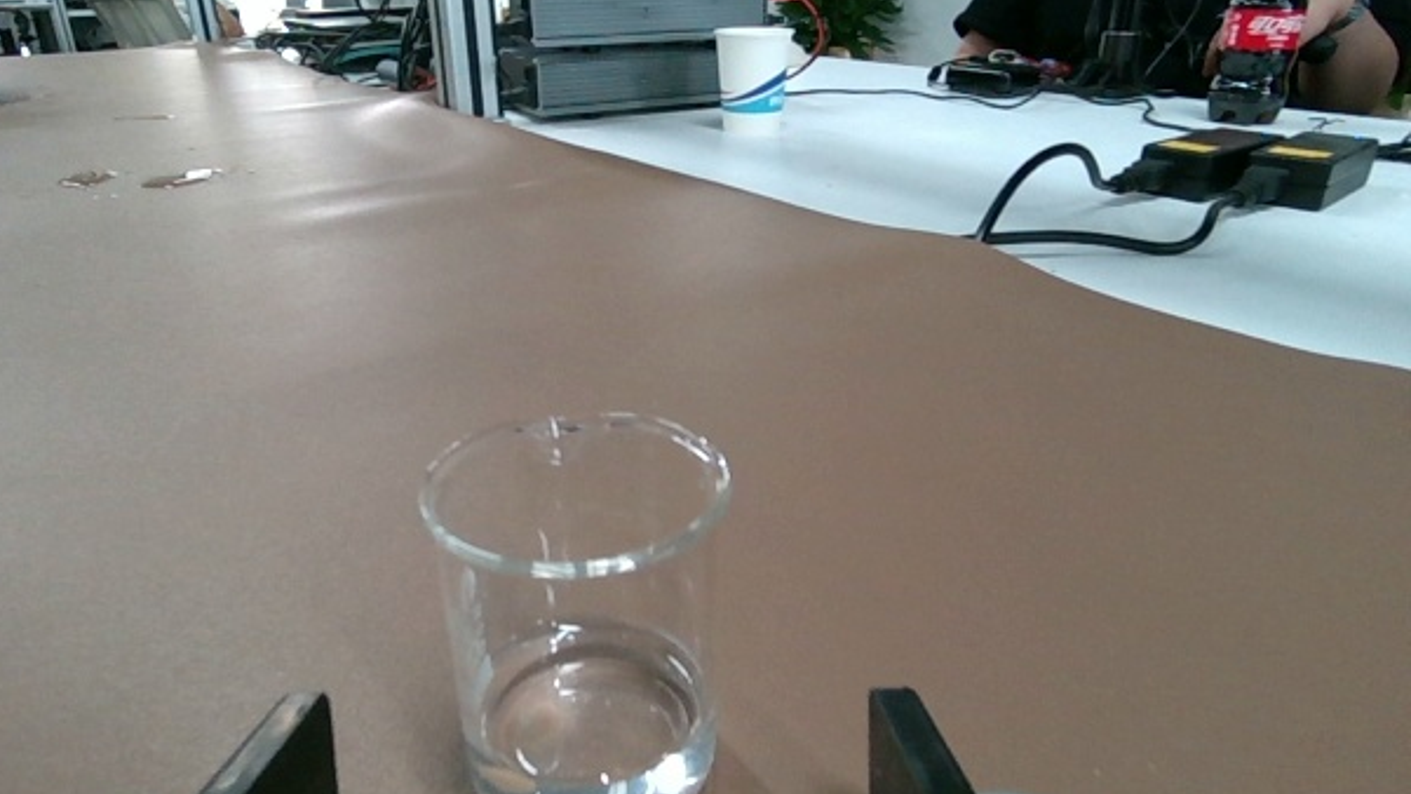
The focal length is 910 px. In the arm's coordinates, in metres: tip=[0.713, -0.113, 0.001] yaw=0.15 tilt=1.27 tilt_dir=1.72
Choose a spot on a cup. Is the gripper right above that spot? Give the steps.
Cup: at (574, 525)
Where the gripper would land: (605, 714)
Gap right in the picture ≈ -0.007 m
Gap up in the picture ≈ 0.032 m
Picture right, in the arm's axes = (cos(yaw), sin(yaw)) = (cos(0.15), sin(0.15)) = (0.989, 0.149)
Picture up, in the arm's axes = (-sin(yaw), cos(yaw)) = (-0.149, 0.989)
Move = gap right × picture right + gap up × picture up = -0.007 × (0.989, 0.149) + 0.032 × (-0.149, 0.989) = (-0.012, 0.031) m
Goal = tip + move = (0.713, -0.113) + (-0.012, 0.031) = (0.701, -0.082) m
Distance to move = √((-0.012)² + 0.031²) = 0.033 m
Lined up (within 0.02 m)? 0.033 ≥ 0.02, so no
